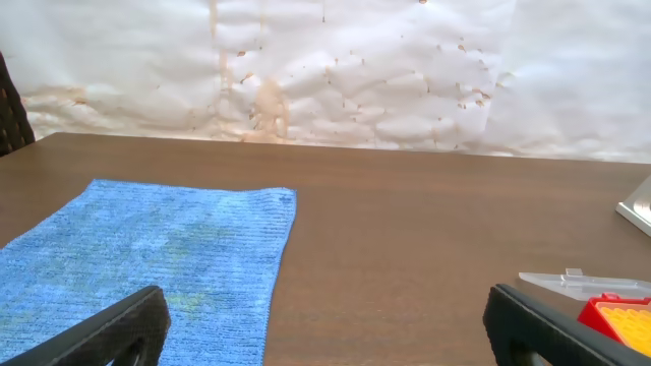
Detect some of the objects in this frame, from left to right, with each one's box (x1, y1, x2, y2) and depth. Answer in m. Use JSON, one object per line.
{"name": "blue towel", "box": [0, 180, 296, 366], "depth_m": 0.352}
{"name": "clear plastic lid", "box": [519, 268, 651, 301], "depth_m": 0.336}
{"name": "red and yellow box", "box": [578, 294, 651, 357], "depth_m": 0.231}

